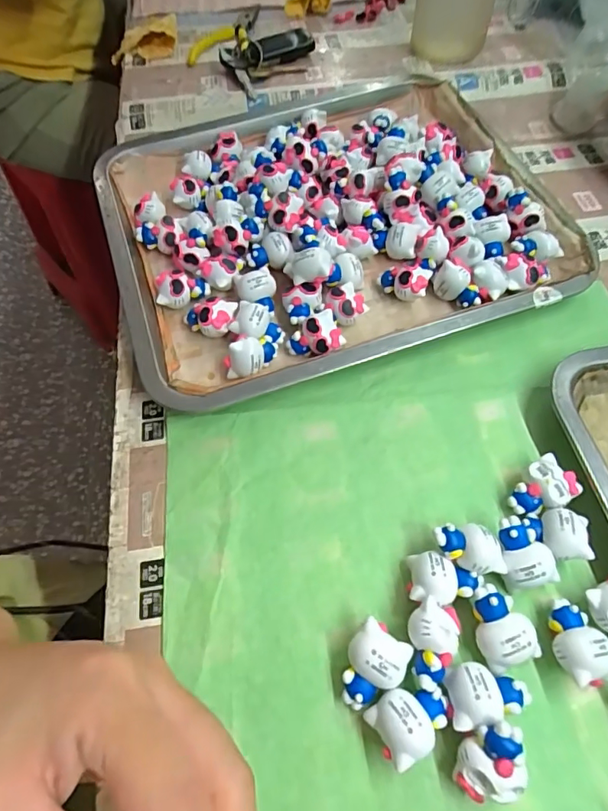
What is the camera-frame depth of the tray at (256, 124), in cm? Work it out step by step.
Edge pixels: (138, 377), (587, 235)
Actual size across the view ≈ 34.5 cm
Size in the image = √((587 - 138)² + (377 - 235)²) = 471 px
Focal length ≈ 500 px
Distance = focal length × actual size / size in the image = 500 × 34.5 / 471 = 36.6 cm
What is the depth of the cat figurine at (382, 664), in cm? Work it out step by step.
Edge pixels: (395, 637), (345, 704)
Actual size across the view ≈ 3.7 cm
Size in the image = √((395 - 345)² + (704 - 637)²) = 84 px
Distance = focal length × actual size / size in the image = 500 × 3.7 / 84 = 22.0 cm
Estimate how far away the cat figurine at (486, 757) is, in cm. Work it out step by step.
Edge pixels: (502, 721), (502, 804)
Actual size across the view ≈ 3.3 cm
Size in the image = 804 - 721 = 83 px
Distance = focal length × actual size / size in the image = 500 × 3.3 / 83 = 19.9 cm
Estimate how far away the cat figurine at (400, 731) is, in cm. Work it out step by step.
Edge pixels: (382, 743), (444, 697)
Actual size across the view ≈ 3.2 cm
Size in the image = √((444 - 382)² + (743 - 697)²) = 77 px
Distance = focal length × actual size / size in the image = 500 × 3.2 / 77 = 20.8 cm
